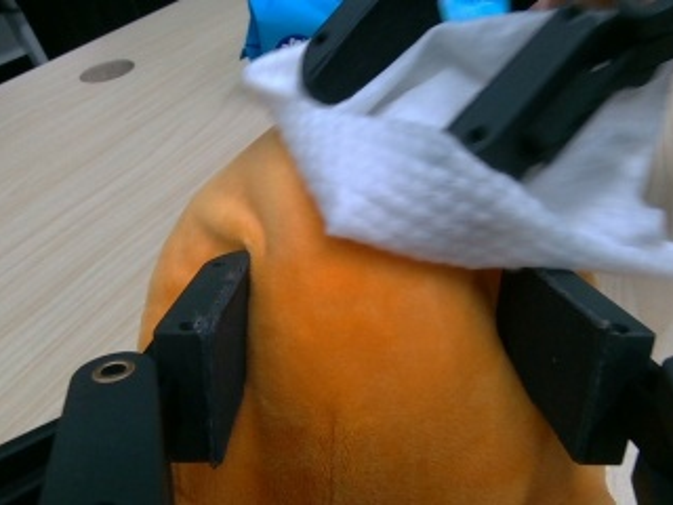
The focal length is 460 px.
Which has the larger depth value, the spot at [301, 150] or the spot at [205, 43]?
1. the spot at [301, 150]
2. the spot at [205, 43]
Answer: 2
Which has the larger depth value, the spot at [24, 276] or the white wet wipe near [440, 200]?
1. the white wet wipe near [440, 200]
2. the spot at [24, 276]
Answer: 2
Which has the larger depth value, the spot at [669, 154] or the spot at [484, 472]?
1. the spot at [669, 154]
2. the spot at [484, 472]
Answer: 1
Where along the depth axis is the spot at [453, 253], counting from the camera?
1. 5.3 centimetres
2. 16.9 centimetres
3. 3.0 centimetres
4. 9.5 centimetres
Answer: 4
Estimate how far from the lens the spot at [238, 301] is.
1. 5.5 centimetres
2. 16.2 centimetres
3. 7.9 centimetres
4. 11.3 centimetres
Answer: 3
